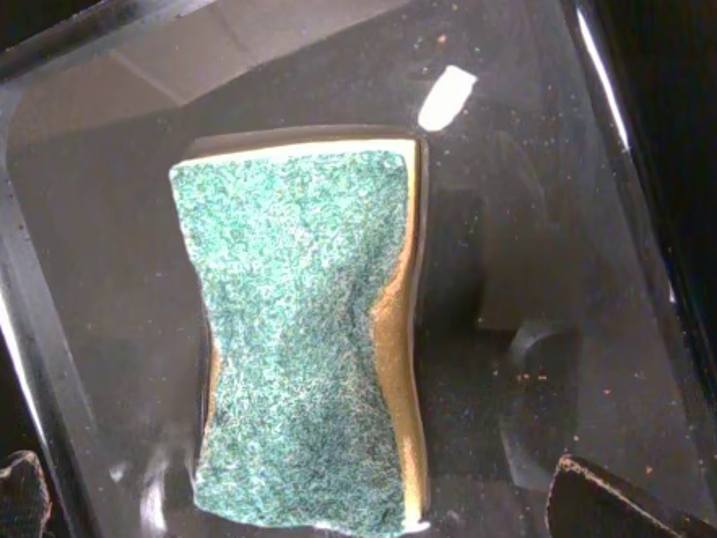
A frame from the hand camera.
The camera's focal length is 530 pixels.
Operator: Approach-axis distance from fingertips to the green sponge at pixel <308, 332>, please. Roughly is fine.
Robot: 0.03 m
